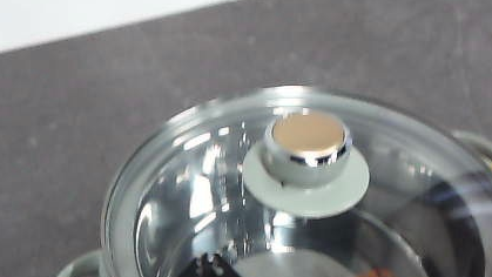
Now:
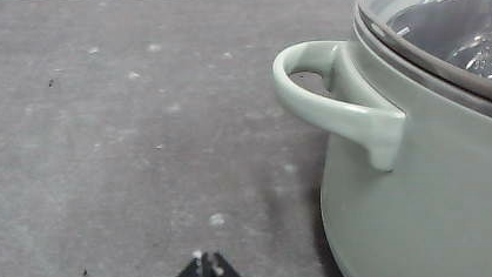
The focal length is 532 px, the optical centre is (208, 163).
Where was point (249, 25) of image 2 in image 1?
[49, 95]
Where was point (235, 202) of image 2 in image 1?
out of view
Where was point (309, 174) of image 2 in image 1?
out of view
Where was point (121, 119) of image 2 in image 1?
out of view
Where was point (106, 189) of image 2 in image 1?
out of view
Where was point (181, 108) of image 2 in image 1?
out of view
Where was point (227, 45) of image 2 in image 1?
[31, 128]
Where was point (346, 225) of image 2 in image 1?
out of view
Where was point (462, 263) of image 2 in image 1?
out of view
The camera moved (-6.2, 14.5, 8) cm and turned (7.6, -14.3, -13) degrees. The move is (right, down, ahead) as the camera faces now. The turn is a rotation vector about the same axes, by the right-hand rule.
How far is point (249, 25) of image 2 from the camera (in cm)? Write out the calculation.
Match in image 1: (49, 95)
Lens distortion: small
Without the rotation = (49, 95) rotated by (-7.6, 14.3, 13) degrees = (197, 149)
Disparity in y = 149 − 25 = 124 px
Pixels from centre = 149 − 163 = -14 px
Depth = (focal length × move down − pixels from centre × move ahead) ÷ disparity = (532 × 14.5 − (-14) × 8) ÷ 124 = (7714 − (-112)) ÷ 124 = 7826 ÷ 124 = 63.1 cm
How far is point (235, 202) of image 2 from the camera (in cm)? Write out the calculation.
Match in image 1: out of view, so can't triangulate
Depth ≈ 34.6 cm
